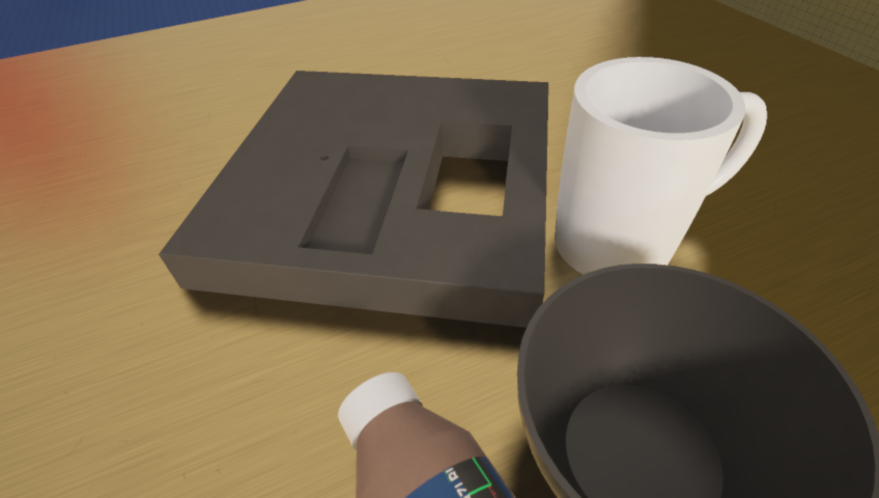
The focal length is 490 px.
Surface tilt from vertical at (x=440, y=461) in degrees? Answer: ~76°
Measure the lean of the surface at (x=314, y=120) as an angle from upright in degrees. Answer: ~90°
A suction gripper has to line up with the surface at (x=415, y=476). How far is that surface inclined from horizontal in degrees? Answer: ~8°
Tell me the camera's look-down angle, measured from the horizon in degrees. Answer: ~46°
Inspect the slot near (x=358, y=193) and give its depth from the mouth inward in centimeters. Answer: ~1 cm
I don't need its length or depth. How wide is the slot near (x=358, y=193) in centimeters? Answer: ~4 cm
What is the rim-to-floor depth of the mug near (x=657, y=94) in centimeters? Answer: ~9 cm
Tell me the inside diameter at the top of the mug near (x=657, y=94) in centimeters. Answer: ~6 cm
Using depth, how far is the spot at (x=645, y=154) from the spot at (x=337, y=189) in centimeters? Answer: ~17 cm
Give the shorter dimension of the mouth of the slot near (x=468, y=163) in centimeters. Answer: ~5 cm
